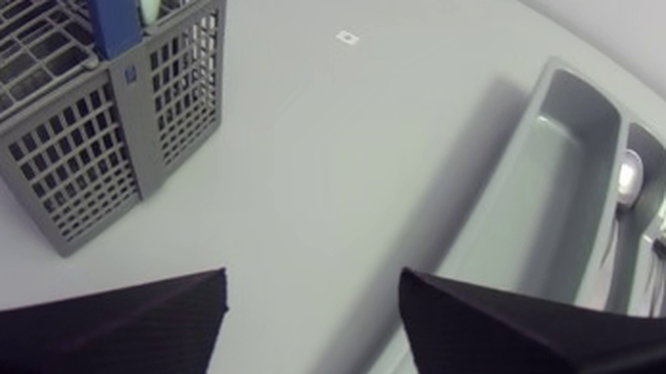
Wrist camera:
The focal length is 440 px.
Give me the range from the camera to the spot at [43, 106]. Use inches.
5.7 in

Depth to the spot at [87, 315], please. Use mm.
63 mm

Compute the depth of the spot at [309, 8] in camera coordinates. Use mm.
399 mm

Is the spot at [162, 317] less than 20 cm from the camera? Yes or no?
Yes

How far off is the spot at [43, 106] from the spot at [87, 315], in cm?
12.2 cm

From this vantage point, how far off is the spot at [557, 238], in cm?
29.7 cm

